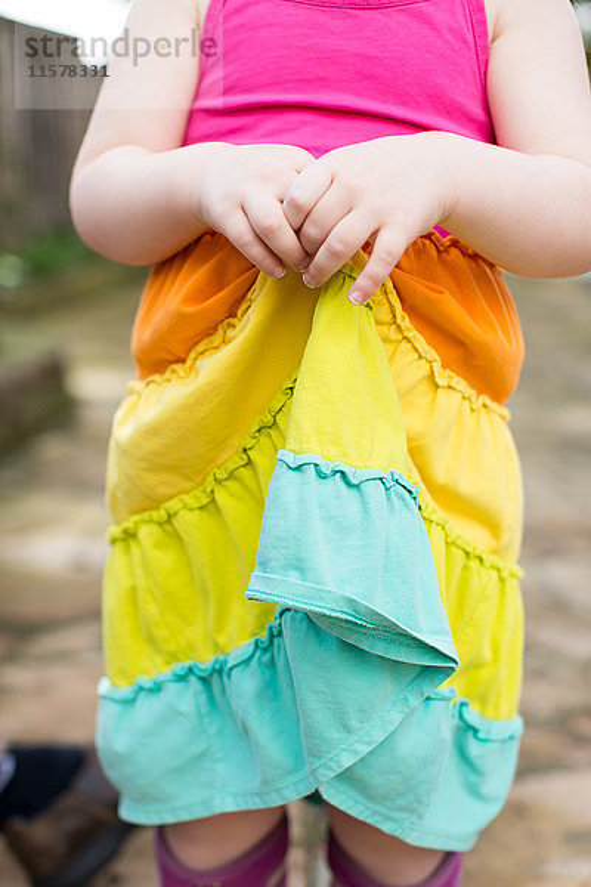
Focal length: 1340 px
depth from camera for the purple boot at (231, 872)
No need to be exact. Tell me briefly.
Close to 94 centimetres.

